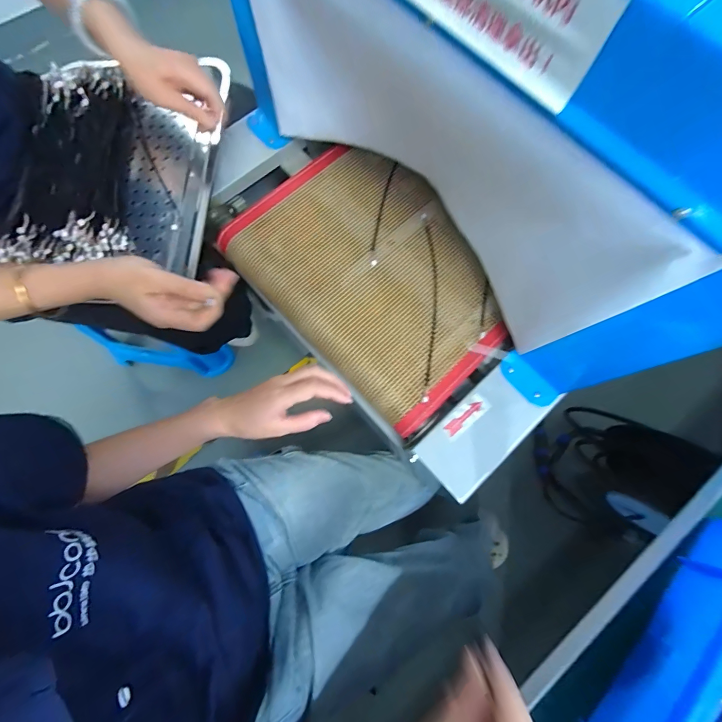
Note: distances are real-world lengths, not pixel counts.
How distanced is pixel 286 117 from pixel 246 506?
53.1 centimetres

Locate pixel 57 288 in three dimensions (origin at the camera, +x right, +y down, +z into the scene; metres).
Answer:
(-0.319, -0.076, 0.377)

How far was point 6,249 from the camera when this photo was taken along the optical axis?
483 millimetres

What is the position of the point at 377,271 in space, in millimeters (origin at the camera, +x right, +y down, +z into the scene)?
(24, -127, 510)

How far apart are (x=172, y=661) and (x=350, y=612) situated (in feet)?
0.77

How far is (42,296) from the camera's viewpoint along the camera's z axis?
37.9cm

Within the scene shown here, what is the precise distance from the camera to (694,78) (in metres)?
0.19

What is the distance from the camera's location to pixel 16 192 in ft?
1.62

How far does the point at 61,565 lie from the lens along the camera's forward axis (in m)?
0.24

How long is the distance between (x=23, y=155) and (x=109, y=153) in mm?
115

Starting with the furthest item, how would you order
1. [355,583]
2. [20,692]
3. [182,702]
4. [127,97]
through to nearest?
[127,97] → [355,583] → [182,702] → [20,692]

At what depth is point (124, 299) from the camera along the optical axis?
373 millimetres

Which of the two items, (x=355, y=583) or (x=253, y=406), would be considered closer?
(x=253, y=406)

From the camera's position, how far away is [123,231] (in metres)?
0.50

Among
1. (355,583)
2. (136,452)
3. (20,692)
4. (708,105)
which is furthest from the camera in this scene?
(355,583)

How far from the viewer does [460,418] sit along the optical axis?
448mm

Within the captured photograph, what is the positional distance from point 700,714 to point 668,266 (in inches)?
10.92

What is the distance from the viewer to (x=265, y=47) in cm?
42.6

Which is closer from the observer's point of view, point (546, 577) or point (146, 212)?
point (146, 212)

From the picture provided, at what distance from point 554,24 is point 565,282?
20.0cm

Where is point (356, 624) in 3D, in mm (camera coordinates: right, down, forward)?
(-6, 338, 461)

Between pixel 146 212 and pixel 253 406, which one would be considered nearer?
pixel 253 406

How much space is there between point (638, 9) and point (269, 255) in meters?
0.43
